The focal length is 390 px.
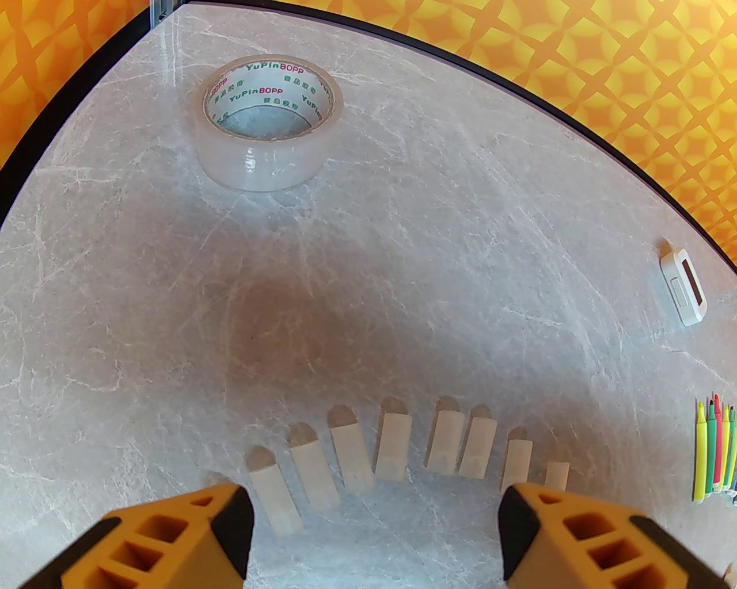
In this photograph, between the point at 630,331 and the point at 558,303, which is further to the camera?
the point at 630,331

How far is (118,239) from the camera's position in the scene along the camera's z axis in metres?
0.192

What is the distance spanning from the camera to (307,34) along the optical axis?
293mm

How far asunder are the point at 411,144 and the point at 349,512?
255 mm

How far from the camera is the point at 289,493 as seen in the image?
0.180 m

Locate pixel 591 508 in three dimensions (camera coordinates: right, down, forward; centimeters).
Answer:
(5.1, 4.5, 6.8)

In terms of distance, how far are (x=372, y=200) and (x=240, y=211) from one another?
0.283ft

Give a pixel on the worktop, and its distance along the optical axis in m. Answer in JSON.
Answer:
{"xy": [402, 230], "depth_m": 0.248}

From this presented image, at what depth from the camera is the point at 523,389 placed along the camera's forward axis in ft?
0.782

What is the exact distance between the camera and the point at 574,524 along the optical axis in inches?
2.65

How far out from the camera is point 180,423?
0.175 meters

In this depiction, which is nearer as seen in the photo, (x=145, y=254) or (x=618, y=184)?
(x=145, y=254)

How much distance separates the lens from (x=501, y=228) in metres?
0.275

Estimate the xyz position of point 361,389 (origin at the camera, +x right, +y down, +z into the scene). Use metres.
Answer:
(-0.003, 0.043, 0.209)

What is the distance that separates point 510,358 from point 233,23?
1.268 feet

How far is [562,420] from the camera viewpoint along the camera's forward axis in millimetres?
240

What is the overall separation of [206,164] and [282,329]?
0.114m

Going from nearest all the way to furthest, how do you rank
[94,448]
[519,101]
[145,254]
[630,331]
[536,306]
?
[94,448], [145,254], [536,306], [630,331], [519,101]
